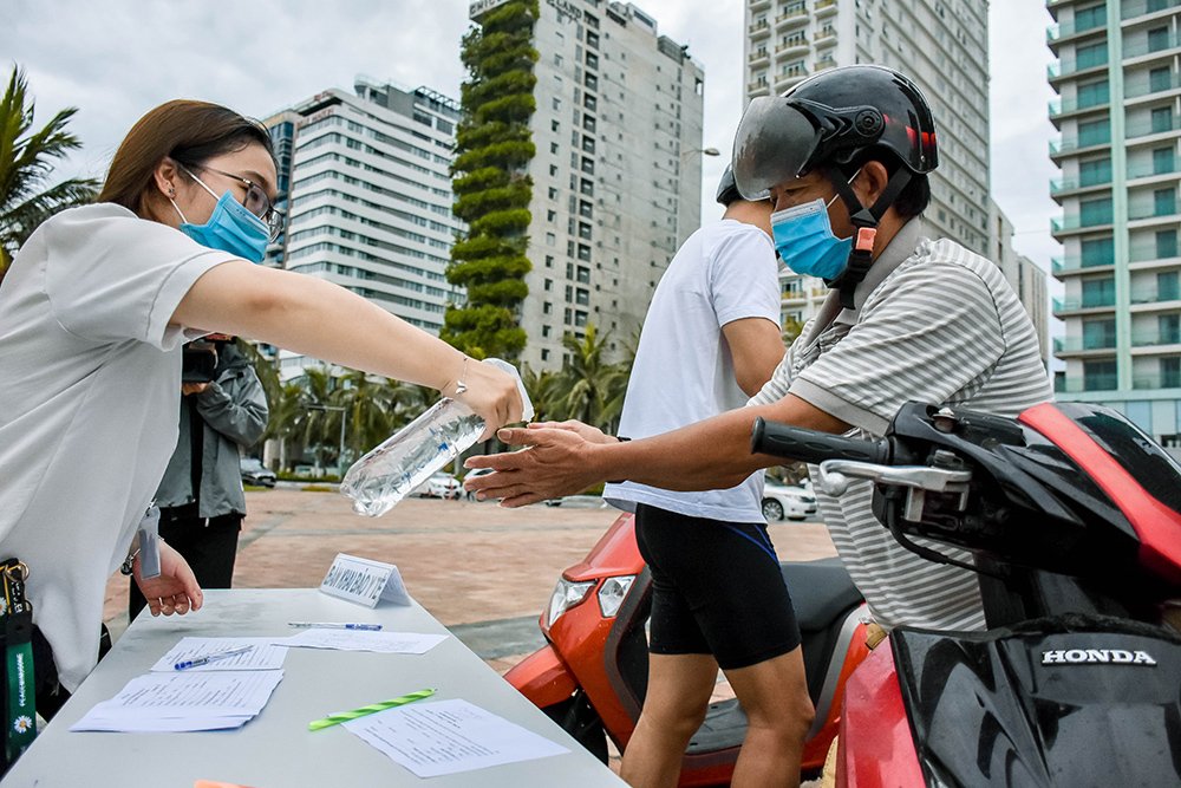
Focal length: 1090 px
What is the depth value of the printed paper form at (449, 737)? Its depth is about 1.21 m.
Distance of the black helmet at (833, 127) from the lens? Maybe 1.49 m.
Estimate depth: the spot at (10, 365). About 1.37 m.
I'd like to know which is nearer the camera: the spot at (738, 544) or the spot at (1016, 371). Pretty sure it's the spot at (1016, 371).
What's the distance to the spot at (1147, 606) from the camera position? Approximately 0.96 m.
